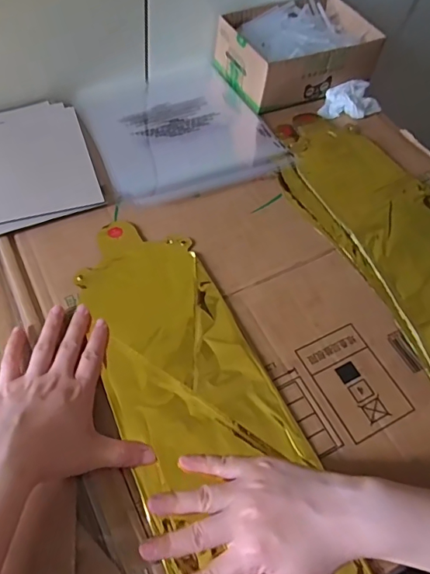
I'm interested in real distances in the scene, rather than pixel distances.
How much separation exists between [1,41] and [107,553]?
2.187 ft

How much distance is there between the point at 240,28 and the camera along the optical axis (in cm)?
61.8

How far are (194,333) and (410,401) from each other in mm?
198

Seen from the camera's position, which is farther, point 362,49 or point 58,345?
point 362,49

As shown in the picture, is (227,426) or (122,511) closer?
(122,511)

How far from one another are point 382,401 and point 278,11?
527 millimetres

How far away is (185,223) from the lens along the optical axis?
0.487m

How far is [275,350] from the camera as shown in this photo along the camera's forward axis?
16.72 inches

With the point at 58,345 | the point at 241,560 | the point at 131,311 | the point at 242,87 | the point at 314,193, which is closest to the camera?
the point at 241,560

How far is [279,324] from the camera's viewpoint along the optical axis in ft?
1.440

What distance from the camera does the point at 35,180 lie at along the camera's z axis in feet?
1.587

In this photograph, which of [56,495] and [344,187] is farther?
[344,187]

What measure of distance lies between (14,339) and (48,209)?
0.153 meters

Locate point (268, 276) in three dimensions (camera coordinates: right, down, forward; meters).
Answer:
(0.053, -0.011, 0.466)

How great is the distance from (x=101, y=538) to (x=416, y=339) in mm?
323

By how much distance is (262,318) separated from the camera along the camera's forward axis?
0.441 meters

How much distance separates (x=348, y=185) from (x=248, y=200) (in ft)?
0.380

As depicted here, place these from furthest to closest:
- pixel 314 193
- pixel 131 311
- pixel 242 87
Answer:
pixel 242 87 → pixel 314 193 → pixel 131 311

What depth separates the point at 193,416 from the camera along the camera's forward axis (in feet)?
1.268

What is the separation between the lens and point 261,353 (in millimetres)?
422

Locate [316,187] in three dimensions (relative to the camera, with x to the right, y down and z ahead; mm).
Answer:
(116, -115, 534)

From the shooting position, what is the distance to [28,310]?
0.416m

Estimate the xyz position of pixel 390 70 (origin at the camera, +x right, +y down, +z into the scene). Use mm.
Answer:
(542, -673, 1435)
